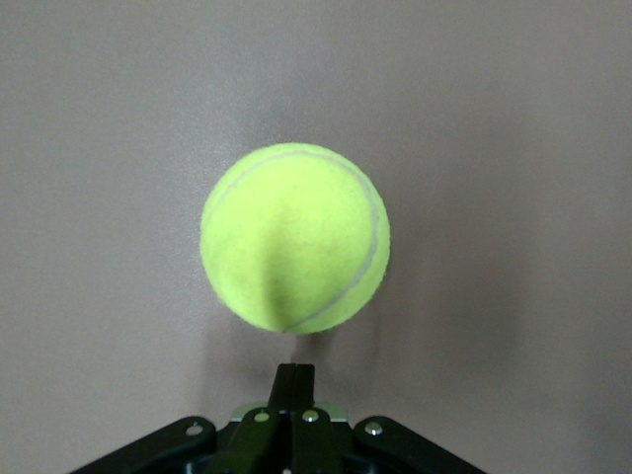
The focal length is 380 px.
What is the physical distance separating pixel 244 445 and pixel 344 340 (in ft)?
0.239

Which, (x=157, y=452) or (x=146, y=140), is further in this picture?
(x=146, y=140)

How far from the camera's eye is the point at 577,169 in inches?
6.38

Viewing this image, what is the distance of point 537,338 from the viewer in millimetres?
166

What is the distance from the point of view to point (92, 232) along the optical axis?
0.161 metres

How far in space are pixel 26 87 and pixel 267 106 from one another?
0.100 meters

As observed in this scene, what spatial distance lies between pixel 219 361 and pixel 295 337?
35 mm

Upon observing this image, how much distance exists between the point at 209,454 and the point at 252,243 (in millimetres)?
60

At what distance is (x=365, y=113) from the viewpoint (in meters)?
0.160

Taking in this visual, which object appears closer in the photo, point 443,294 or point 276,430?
point 276,430

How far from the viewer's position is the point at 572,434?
6.63 inches

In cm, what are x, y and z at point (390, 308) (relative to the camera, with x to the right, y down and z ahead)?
(3.1, 2.9, 16.4)

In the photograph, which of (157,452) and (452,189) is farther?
(452,189)

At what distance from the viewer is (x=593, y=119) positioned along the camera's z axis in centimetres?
16.1

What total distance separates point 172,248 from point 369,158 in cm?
9.2

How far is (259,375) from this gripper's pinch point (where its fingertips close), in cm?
1.6

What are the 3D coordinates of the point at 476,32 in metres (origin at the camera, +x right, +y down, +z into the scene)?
(0.066, -0.087, 0.158)

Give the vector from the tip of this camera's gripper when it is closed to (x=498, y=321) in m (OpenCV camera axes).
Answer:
(0.088, -0.027, 0.001)

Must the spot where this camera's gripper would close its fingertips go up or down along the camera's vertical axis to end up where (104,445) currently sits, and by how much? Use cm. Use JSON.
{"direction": "down", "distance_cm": 2.7}

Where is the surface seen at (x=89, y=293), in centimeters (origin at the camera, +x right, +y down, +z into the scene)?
(-9.8, 2.2, 16.2)

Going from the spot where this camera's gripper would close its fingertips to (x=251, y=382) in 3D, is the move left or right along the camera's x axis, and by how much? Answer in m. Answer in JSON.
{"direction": "left", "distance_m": 0.019}

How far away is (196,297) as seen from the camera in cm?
16.3

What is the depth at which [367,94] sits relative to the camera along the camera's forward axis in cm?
15.9

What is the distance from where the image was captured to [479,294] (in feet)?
0.539
